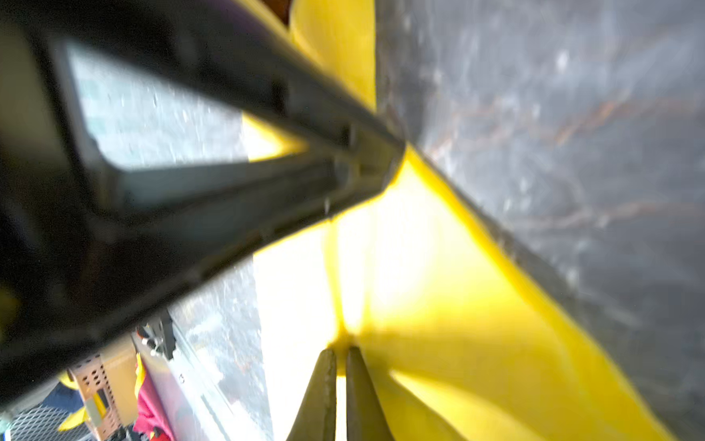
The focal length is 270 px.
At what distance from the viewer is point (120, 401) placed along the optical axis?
0.594 metres

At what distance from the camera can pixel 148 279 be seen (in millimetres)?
44

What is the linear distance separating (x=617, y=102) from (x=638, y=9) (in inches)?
0.46

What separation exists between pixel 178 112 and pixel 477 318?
0.170 m

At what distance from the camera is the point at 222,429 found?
0.867 ft

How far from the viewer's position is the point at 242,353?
17.5 centimetres

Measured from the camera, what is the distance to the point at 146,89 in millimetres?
170

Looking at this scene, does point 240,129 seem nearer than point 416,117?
No

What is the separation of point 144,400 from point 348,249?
2.229ft

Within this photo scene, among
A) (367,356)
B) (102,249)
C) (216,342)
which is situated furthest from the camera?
(216,342)

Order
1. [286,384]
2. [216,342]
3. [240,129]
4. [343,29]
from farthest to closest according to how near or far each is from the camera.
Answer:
1. [216,342]
2. [286,384]
3. [240,129]
4. [343,29]

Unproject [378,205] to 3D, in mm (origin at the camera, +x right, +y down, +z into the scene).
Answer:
(7, -4, 73)

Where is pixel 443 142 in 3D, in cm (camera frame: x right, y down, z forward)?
(2.0, -1.6, 6.1)

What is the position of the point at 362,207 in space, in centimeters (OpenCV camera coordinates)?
(0.3, -0.4, 7.7)

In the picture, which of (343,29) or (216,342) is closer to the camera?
(343,29)

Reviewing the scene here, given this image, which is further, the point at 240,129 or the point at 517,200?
the point at 240,129

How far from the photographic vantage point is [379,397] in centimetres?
9.1

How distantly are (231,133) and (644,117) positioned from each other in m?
0.125

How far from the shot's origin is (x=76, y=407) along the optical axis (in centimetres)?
58.4

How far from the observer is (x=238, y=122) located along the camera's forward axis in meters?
0.111

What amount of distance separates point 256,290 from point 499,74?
132 mm

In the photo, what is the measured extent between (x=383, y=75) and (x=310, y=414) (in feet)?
0.261

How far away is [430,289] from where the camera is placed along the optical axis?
7.0cm
